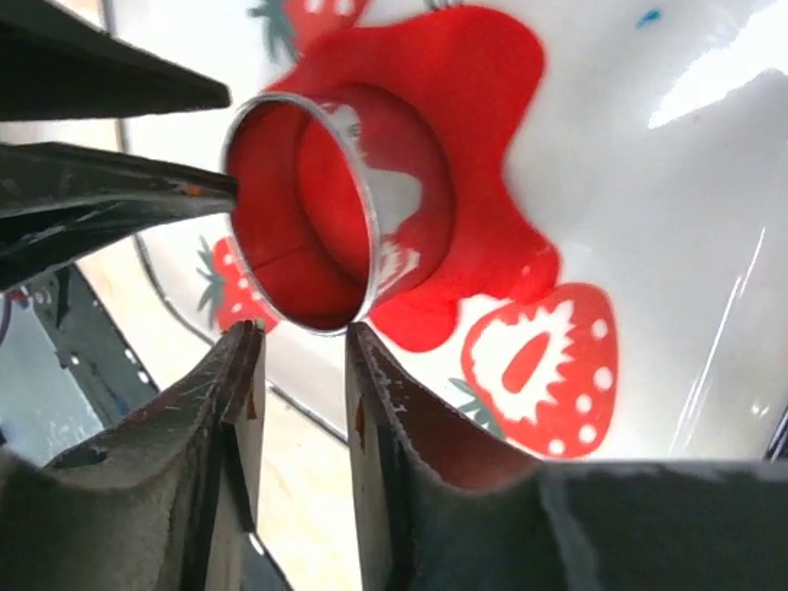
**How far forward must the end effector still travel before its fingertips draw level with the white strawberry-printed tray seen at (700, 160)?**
Estimated 1.6 centimeters.

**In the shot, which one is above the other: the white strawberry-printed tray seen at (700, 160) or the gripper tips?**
In the shot, the white strawberry-printed tray seen at (700, 160) is above the gripper tips.

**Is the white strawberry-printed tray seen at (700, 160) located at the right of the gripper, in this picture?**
Yes

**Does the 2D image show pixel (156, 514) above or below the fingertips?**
In the 2D image, pixel (156, 514) is below the fingertips.

